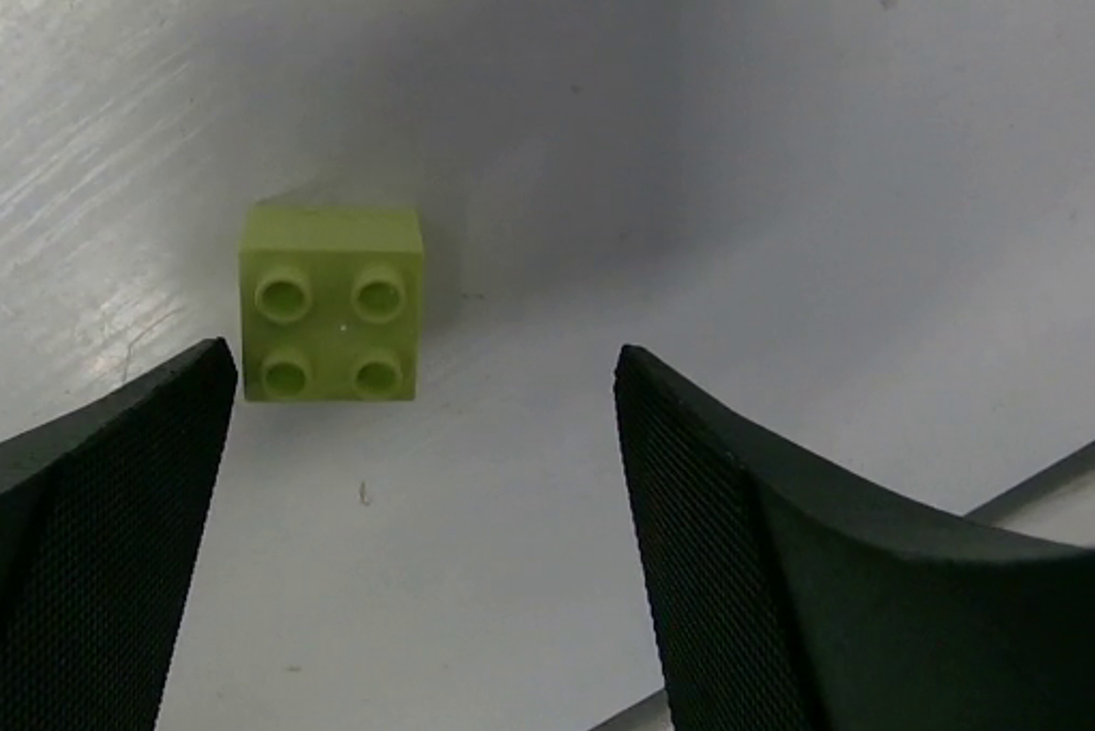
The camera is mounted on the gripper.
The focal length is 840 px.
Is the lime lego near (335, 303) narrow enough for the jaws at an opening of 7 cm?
Yes.
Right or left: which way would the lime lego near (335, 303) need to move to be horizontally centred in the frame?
Right.
